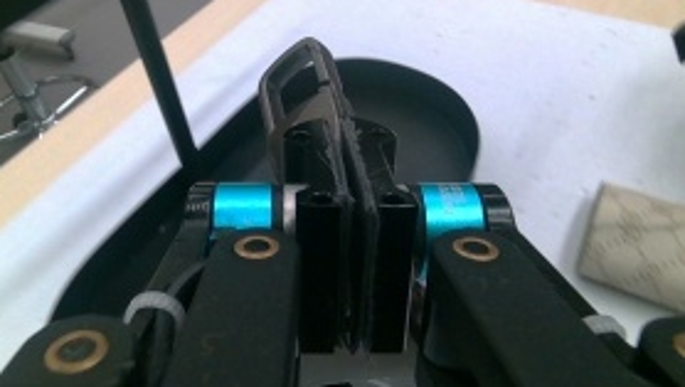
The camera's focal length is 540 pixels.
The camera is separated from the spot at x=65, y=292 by 0.261 m.
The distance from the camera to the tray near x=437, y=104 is 0.365 m.
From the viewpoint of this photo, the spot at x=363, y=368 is 0.095 m away.
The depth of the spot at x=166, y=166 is 0.358 m.
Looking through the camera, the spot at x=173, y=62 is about 0.442 m away.
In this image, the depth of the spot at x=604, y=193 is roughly 0.300 m.
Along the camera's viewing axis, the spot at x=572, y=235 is 0.312 m out.
